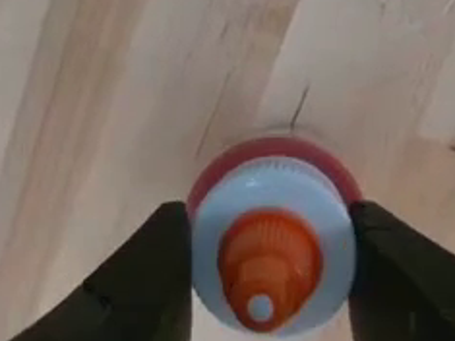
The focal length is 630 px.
The orange nozzle measures 1.7 cm across.
